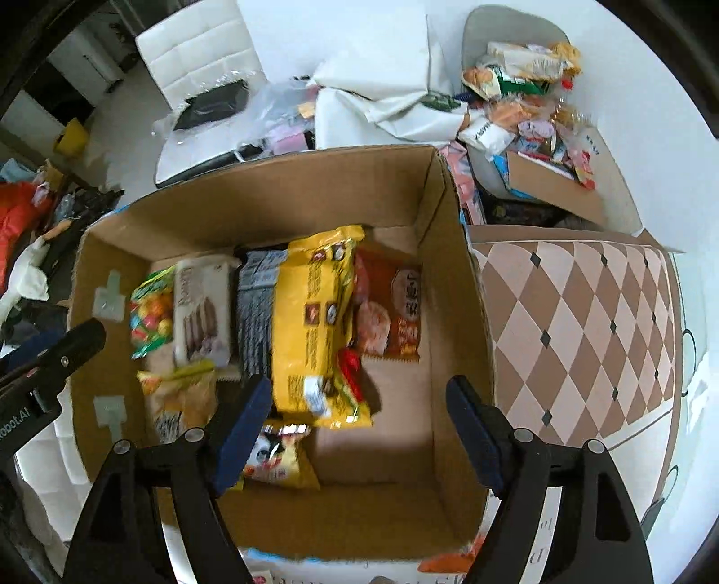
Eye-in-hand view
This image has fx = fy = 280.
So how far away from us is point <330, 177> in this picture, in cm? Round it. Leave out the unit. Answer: 18
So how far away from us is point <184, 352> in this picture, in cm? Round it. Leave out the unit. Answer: 22
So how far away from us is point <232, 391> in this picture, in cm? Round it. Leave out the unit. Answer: 23
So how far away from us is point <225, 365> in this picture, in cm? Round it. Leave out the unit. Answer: 22
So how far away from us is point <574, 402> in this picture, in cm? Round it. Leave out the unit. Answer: 22
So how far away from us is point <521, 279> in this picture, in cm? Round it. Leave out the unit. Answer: 25
